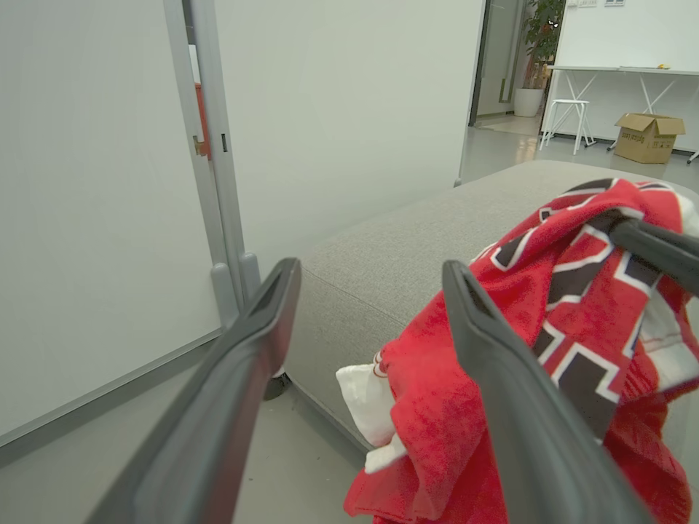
Question: If I drew a straight line from the spot at pixel x=423, y=47 to the spot at pixel x=196, y=31, how long would it be (cm)? Reply in plain English.
Answer: Around 66.3 centimetres.

Question: i need the depth for the spot at pixel x=296, y=501
Measure in cm. Reply in plain English.
Answer: It's roughly 56.9 centimetres from the lens.

Question: camera to the spot at pixel x=593, y=372 distance pls
Measure in cm. Reply in plain English.
Answer: Approximately 10.5 centimetres.

Question: Distance of the spot at pixel x=143, y=405 from the lens (cm)? Reply in plain English.
Answer: Somewhere near 72.6 centimetres.

Question: Report the depth value at the spot at pixel x=423, y=47. Measure in cm. Reply in plain English.
Answer: Around 99.5 centimetres.

Question: In terms of distance from the camera, does the spot at pixel x=196, y=31 exceed the spot at pixel x=642, y=82?
Answer: no

Question: How far back from the lens is the spot at pixel x=456, y=141 (cm)? Reply in plain English.
Answer: The depth is 129.4 centimetres.

